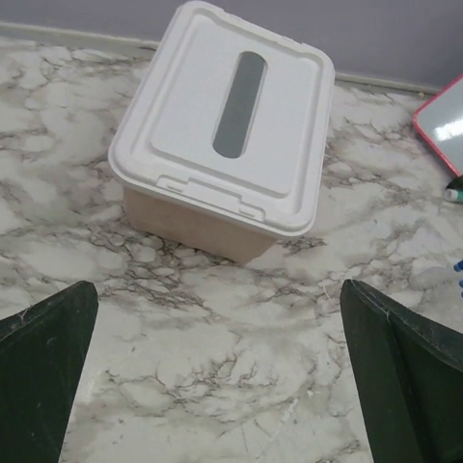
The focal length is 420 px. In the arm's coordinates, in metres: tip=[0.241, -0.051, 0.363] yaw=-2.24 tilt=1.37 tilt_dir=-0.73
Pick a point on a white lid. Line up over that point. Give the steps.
White lid: pixel (193, 113)
Where the gripper would land: (142, 404)
Error right in the image ~ 0.011 m
Error up in the image ~ 0.268 m
Image right, in the arm's axes = (cos(yaw), sin(yaw)) = (cos(-2.24), sin(-2.24)) = (-0.620, -0.784)
Image up, in the arm's axes = (-sin(yaw), cos(yaw)) = (0.784, -0.620)
Move = error right * image right + error up * image up = 0.011 * (-0.620, -0.784) + 0.268 * (0.784, -0.620) = (0.203, -0.175) m
Goal = tip + move = (0.241, -0.051) + (0.203, -0.175) = (0.444, -0.226) m
Distance to move = sqrt(0.203**2 + (-0.175)**2) = 0.268 m
Lined up before moving (within 0.02 m)? 0.268 >= 0.02, so no
